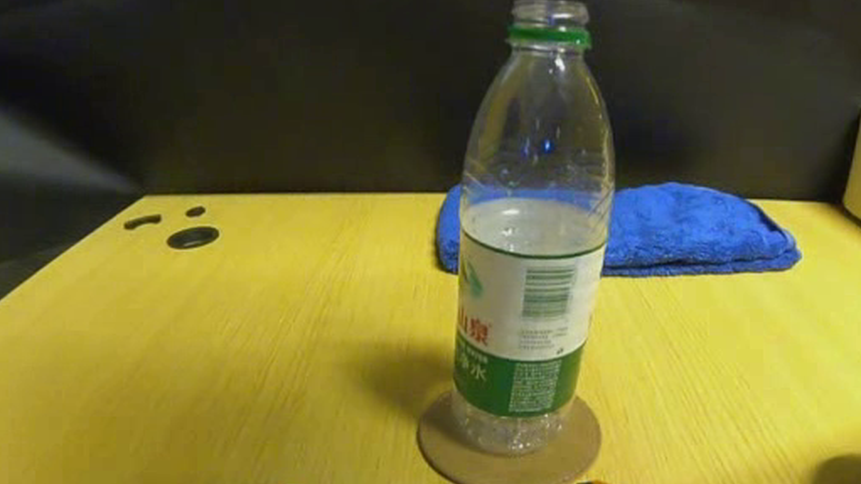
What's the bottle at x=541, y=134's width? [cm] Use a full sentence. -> A gripper closing on the bottle at x=541, y=134 needs an opening of about 5.5 centimeters.
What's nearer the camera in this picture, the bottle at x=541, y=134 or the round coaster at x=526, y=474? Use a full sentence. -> The nearer to the camera, of the bottle at x=541, y=134 and the round coaster at x=526, y=474, is the bottle.
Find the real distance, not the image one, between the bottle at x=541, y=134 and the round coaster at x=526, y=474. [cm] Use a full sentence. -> Measured in 3D, the distance from the bottle at x=541, y=134 to the round coaster at x=526, y=474 is 17.1 centimeters.
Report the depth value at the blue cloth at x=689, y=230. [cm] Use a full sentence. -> In this image, the depth of the blue cloth at x=689, y=230 is roughly 42.1 centimeters.
